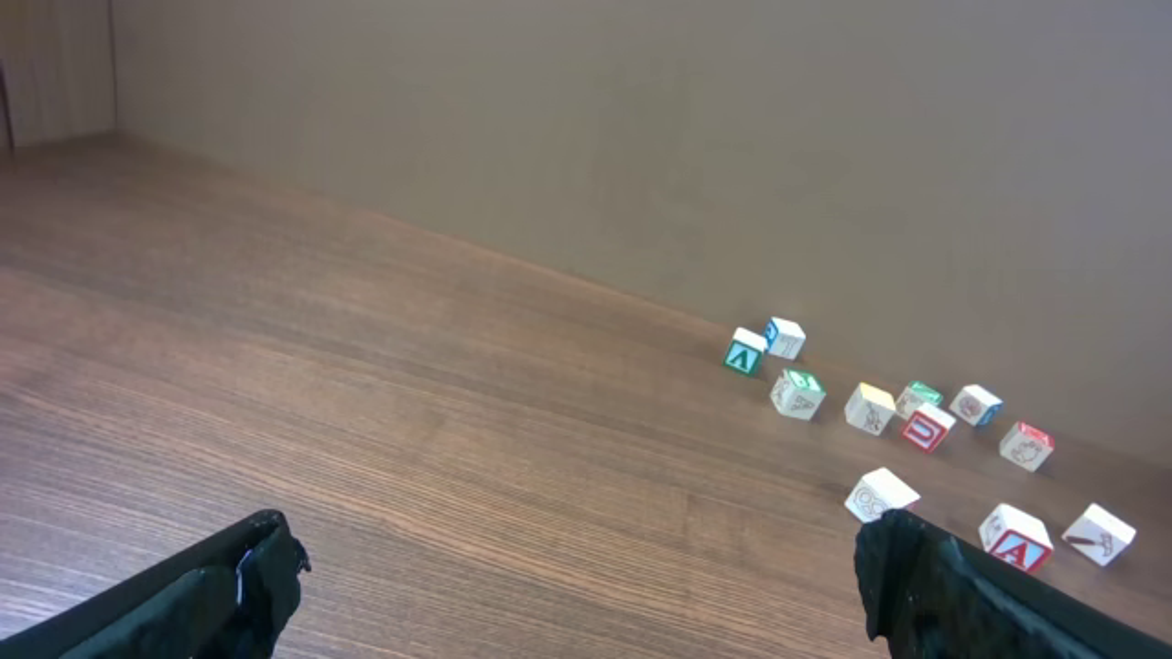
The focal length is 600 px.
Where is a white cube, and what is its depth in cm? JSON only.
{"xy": [1101, 533], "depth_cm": 45.1}
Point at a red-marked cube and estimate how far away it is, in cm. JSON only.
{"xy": [929, 421], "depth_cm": 52.7}
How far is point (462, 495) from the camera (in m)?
0.334
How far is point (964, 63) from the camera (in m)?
0.506
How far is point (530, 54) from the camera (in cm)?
55.1
